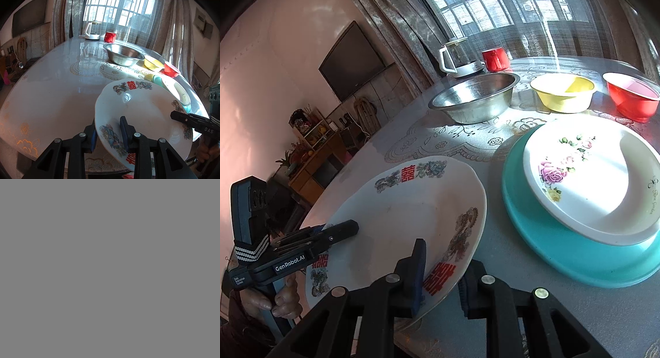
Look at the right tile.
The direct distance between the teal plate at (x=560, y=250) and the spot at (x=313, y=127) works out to 338.5 cm.
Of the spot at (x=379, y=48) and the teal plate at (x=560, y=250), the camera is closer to the teal plate at (x=560, y=250).
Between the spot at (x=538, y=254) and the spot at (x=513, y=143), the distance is 15.5 cm.
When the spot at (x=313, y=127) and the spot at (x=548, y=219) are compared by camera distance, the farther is the spot at (x=313, y=127).
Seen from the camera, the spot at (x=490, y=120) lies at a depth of 29.0 cm.
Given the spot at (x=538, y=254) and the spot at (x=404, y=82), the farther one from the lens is the spot at (x=404, y=82).
